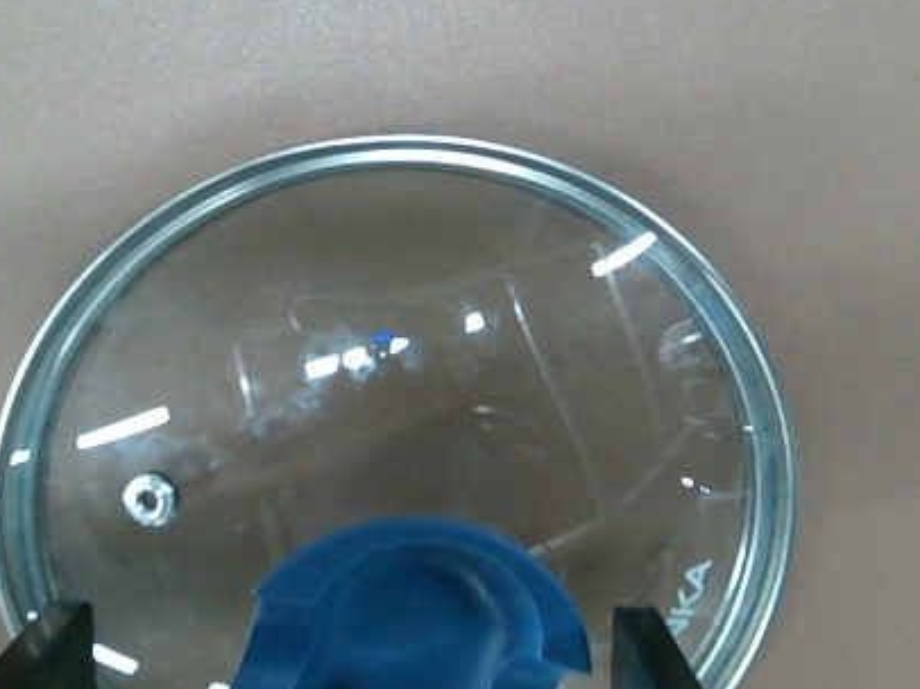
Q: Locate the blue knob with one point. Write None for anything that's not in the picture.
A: (x=420, y=678)
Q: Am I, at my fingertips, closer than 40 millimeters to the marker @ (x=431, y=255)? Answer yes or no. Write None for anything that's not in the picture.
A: None
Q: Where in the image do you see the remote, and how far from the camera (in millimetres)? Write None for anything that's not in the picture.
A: None
